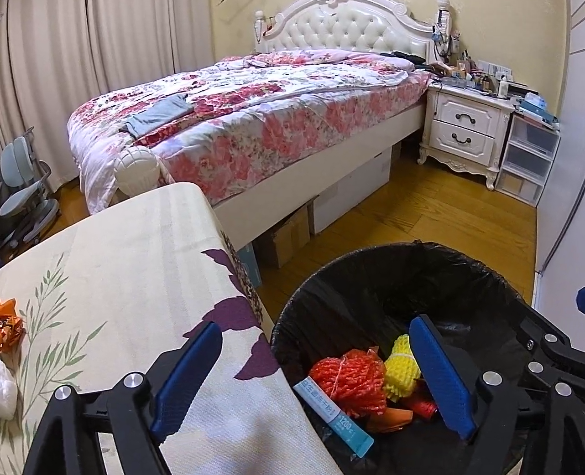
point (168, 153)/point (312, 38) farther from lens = point (312, 38)
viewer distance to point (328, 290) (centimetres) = 28.1
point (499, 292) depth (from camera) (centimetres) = 24.2
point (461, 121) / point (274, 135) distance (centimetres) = 124.1
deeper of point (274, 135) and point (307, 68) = point (307, 68)
